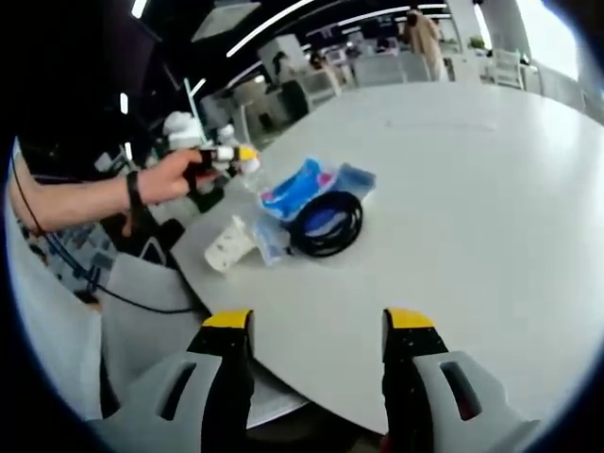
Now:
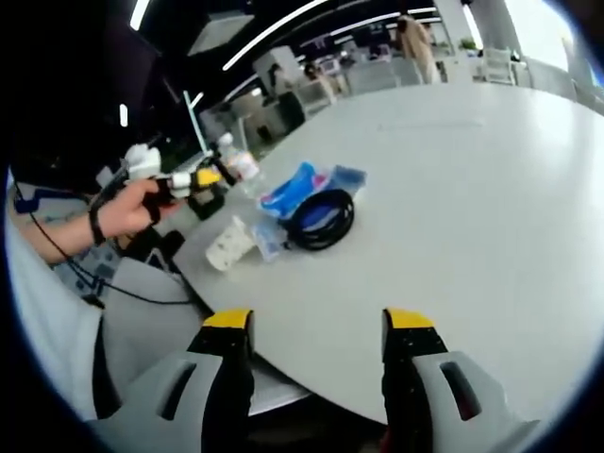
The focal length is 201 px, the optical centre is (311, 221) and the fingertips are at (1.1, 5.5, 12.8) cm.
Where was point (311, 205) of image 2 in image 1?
[316, 207]
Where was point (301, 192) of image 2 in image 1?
[305, 192]
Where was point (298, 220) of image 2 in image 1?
[302, 223]
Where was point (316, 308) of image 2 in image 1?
[319, 318]
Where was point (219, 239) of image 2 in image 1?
[218, 239]
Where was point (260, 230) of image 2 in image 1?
[261, 231]
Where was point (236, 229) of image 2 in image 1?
[236, 230]
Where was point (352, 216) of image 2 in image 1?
[359, 223]
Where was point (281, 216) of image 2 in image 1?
[284, 218]
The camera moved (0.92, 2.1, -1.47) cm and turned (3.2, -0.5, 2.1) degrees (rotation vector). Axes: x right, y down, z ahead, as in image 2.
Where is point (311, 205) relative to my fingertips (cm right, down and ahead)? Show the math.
Match in image 1: (316, 207)
Lens distortion: small
Corrected for the turn = (316, 207) rotated by (-3.2, 0.5, -2.1) degrees = (317, 218)
Disparity in y = 218 - 205 = 13 px
Pixels from centre = 218 - 221 = -3 px
Depth = (focal length * move down - pixels from centre * move ahead) / disparity = (201 * 2.1 - (-3) * (-1.47)) / 13 = (422.1 - 4.41) / 13 = 417.69 / 13 = 32.1 cm
Right of the camera: about 0.1 cm
Down from the camera: about -2.7 cm
From the fingertips = (right, down, depth) - fingertips = (0.1, -2.7, 32.1) - (1.1, 5.5, 12.8) = (-1.0, -8.2, 19.3) cm
If I closed now, would that point be between the fingertips? no
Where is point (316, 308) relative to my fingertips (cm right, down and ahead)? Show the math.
Match in image 1: (319, 318)
Lens distortion: too large to triangulate
Estimated depth: about 21.3 cm
Right of the camera: about 0.6 cm
Down from the camera: about 9.8 cm
From the fingertips = (right, down, depth) - fingertips = (0.6, 9.8, 21.3) - (1.1, 5.5, 12.8) = (-0.5, 4.3, 8.5) cm
If I closed now, would that point be between the fingertips? no
